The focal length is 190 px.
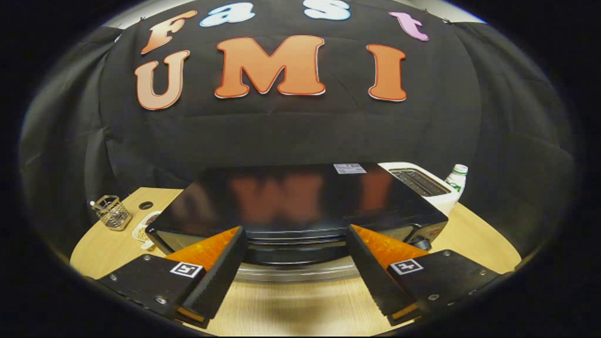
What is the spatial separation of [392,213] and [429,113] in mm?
730

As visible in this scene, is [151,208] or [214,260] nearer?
[214,260]

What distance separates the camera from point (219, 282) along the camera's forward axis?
0.083m

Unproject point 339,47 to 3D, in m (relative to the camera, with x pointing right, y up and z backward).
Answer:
(0.148, 0.515, -0.561)

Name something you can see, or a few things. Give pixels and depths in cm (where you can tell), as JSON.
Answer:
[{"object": "white bottle", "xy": [456, 178], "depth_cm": 38.6}, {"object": "white slot toaster", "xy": [420, 181], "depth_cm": 39.5}, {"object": "small wire basket", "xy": [113, 211]}, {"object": "table", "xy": [291, 309]}, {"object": "black toaster oven", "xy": [297, 204], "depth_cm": 24.2}]

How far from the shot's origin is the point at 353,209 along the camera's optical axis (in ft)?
0.747

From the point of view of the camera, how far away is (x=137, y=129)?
24.99 inches

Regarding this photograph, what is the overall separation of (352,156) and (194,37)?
2.863 ft

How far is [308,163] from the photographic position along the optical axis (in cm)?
73.4

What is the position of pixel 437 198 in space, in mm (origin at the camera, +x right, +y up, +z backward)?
(270, -68, -304)

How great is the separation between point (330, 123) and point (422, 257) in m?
0.646

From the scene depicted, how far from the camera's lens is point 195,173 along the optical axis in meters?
0.732

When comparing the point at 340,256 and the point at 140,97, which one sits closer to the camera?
the point at 340,256

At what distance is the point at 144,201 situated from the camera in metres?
0.574

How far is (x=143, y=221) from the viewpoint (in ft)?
1.456

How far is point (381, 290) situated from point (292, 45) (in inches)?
29.68

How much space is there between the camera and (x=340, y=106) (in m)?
0.653

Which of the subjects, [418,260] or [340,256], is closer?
[418,260]
